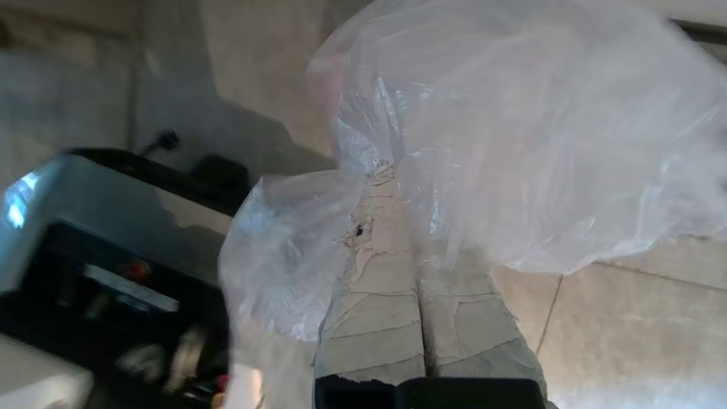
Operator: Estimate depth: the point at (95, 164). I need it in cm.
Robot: 54
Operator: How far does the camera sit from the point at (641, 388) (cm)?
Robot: 70
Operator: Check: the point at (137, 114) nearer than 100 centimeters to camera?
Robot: yes
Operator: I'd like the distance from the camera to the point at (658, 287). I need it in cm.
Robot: 67
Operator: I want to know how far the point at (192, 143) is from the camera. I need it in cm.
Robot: 77
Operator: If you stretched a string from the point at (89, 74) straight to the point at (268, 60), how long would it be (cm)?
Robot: 35
